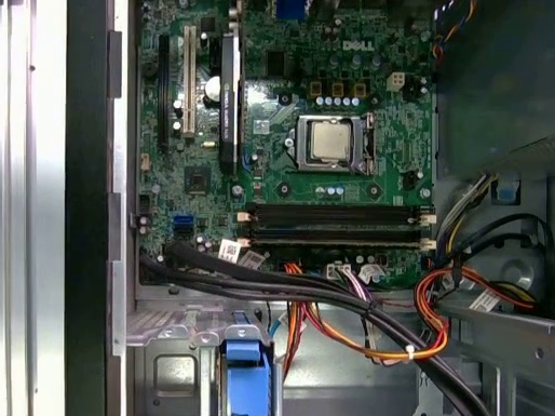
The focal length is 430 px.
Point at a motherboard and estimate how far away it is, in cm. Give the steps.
Location: (285, 112)
Endpoints: (139, 144), (433, 144)
Size in the image = 433 − 139 = 294 px
Real size ≈ 24.3 cm
Distance from the camera = focal length × real size ÷ size in the image = 430 × 24.3 ÷ 294 = 35.5 cm
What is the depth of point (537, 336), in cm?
23.7
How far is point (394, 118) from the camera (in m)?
0.35
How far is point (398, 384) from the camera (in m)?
0.37
